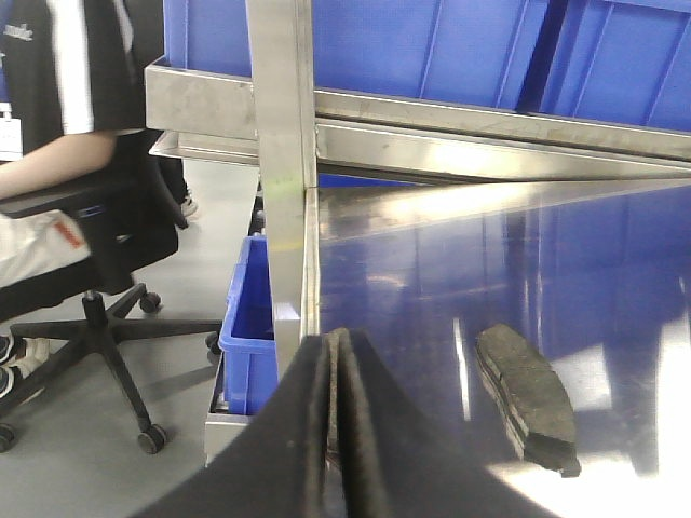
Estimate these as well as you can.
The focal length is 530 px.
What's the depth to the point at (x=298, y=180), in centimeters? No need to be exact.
It's about 61cm away.
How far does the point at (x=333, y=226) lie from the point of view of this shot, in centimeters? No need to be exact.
Roughly 52cm.
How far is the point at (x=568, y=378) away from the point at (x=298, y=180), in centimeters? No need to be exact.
Roughly 37cm.
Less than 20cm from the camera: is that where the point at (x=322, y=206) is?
Nope.
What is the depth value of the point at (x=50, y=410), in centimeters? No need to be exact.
It's roughly 137cm from the lens.
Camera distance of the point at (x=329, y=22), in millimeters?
It's roughly 633mm from the lens.
